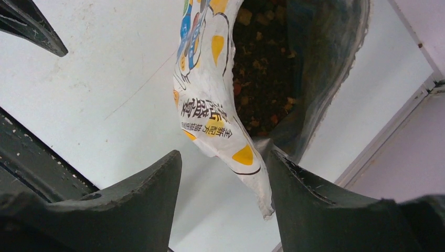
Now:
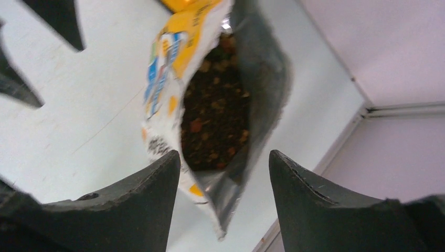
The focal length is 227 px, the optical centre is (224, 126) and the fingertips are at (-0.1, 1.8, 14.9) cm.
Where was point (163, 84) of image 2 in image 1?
[199, 29]
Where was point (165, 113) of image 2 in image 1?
[207, 60]
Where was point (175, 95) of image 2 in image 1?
[218, 35]
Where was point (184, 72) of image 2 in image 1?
[226, 5]
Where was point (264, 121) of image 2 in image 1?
[324, 76]
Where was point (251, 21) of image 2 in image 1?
out of view
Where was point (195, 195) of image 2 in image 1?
[239, 163]
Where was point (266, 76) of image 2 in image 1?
[327, 19]
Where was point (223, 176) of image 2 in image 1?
[269, 144]
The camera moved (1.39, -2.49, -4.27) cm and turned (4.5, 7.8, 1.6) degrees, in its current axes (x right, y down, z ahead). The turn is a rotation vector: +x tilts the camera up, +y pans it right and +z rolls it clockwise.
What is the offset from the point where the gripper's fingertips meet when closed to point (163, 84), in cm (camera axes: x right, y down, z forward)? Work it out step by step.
In image 1: (199, 29)
Lens distortion: small
With the camera's turn undone = (199, 29) rotated by (-4.5, -7.8, -1.6) degrees = (166, 48)
Disparity in y = 48 − 84 = -36 px
Pixels from centre = 48 − 126 = -78 px
Depth = (focal length × move down − pixels from centre × move ahead) / disparity = (227 × (-2.49) − (-78) × (-4.27)) / (-36) = (-565.23 − 333.06) / (-36) = -898.29 / (-36) = 25.0 cm
Right of the camera = (x − centre x) × depth / focal length = (163 − 224) × 25.0 / 227 = -6.7 cm
Down from the camera = (y − centre y) × depth / focal length = (84 − 126) × 25.0 / 227 = -4.6 cm
Offset = (right, down, depth) − fingertips = (-6.7, -4.6, 25.0) − (-0.1, 1.8, 14.9) = (-6.6, -6.4, 10.1) cm
Between the fingers? no
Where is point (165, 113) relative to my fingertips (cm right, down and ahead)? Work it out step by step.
In image 1: (207, 60)
Lens distortion: small
With the camera's turn undone = (207, 60) rotated by (-4.5, -7.8, -1.6) degrees = (174, 79)
Disparity in y = 79 − 113 = -34 px
Pixels from centre = 79 − 126 = -47 px
Depth = (focal length × move down − pixels from centre × move ahead) / disparity = (227 × (-2.49) − (-47) × (-4.27)) / (-34) = (-565.23 − 200.69) / (-34) = -765.92 / (-34) = 22.5 cm
Right of the camera = (x − centre x) × depth / focal length = (165 − 224) × 22.5 / 227 = -5.8 cm
Down from the camera = (y − centre y) × depth / focal length = (113 − 126) × 22.5 / 227 = -1.3 cm
Offset = (right, down, depth) − fingertips = (-5.8, -1.3, 22.5) − (-0.1, 1.8, 14.9) = (-5.7, -3.1, 7.6) cm
Between the fingers? no
